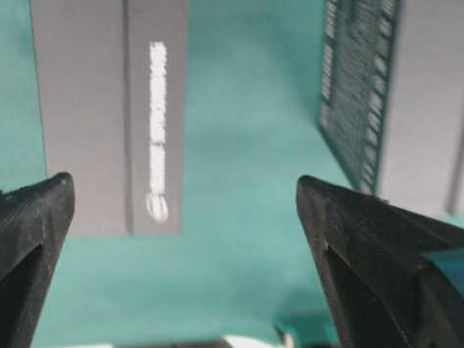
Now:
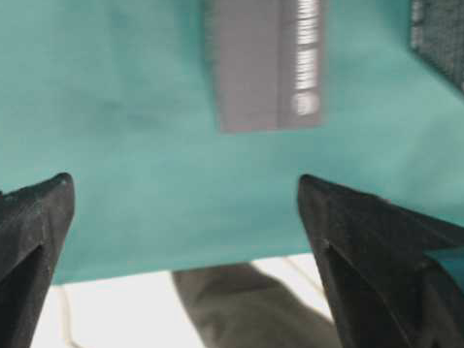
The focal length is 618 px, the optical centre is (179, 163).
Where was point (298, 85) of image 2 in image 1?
[153, 188]
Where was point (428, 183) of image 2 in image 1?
hidden
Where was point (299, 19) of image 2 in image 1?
[149, 112]
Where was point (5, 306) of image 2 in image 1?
on the gripper
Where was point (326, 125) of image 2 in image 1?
[224, 205]
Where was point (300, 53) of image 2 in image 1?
[153, 151]
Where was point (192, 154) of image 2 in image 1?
hidden
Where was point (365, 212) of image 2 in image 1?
on the gripper
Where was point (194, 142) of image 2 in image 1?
hidden
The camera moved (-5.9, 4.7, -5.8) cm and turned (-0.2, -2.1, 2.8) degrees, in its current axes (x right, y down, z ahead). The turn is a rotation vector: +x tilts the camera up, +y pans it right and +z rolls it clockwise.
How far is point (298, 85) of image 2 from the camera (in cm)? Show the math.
Match in image 1: (153, 188)
Lens distortion: small
Without the rotation = (153, 188) rotated by (0.2, 2.1, -2.8) degrees = (177, 187)
Shift in x = 177 - 298 = -121 px
Pixels from centre = 177 - 179 = -2 px
Depth = (focal length * move right - pixels from centre * move ahead) / shift = (618 * (-5.9) - (-2) * (-5.8)) / (-121) = (-3646.2 - 11.6) / (-121) = -3657.8 / (-121) = 30.2 cm
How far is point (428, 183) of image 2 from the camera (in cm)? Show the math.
Match in image 1: hidden, so can't triangulate
Depth by eye: about 44.6 cm
